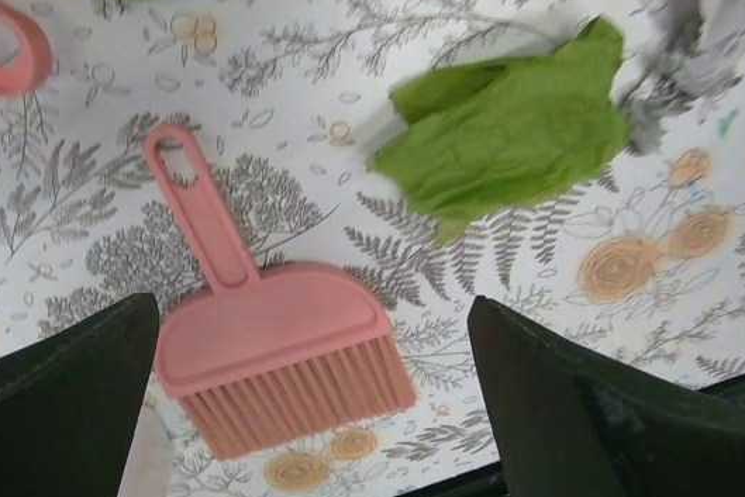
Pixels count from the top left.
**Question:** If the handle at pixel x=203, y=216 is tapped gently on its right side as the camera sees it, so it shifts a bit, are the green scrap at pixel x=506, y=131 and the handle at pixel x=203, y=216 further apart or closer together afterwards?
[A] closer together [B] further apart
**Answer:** B

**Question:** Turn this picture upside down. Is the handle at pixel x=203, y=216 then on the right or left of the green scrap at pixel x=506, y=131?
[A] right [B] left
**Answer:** A

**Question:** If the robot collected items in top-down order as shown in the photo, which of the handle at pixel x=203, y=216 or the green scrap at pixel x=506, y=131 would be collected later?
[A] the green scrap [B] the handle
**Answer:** B

